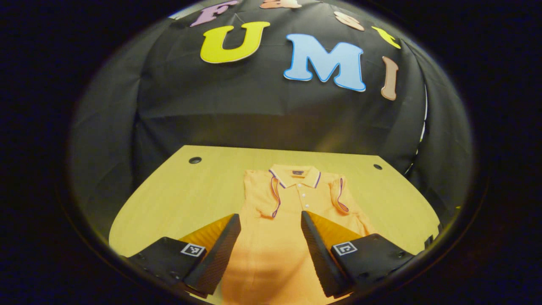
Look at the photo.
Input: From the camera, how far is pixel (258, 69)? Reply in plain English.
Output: From the lens, pixel (258, 69) is about 46.7 centimetres away.
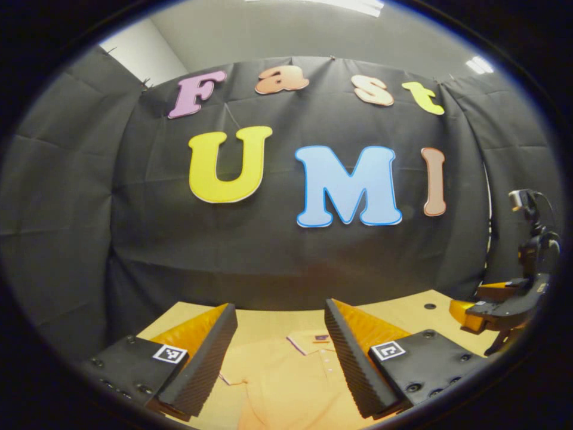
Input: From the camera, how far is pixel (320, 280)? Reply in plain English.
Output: From the lens, pixel (320, 280) is about 40.1 centimetres away.
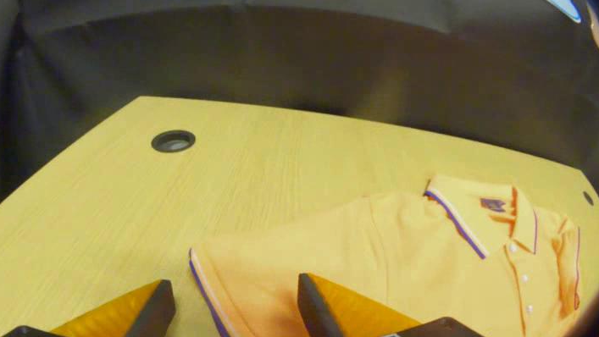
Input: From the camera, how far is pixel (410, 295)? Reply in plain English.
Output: From the lens, pixel (410, 295) is about 16.7 centimetres away.
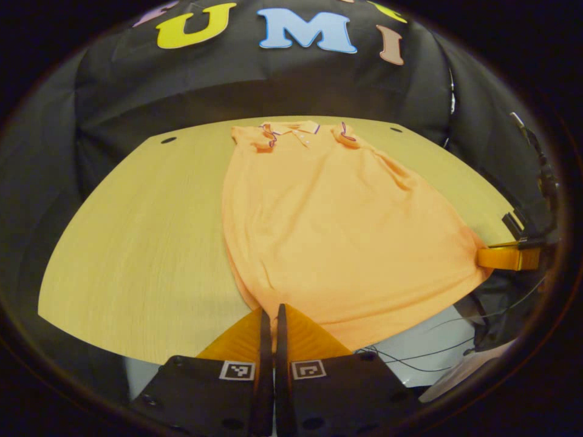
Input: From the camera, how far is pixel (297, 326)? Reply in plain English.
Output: From the lens, pixel (297, 326) is about 11.1 centimetres away.
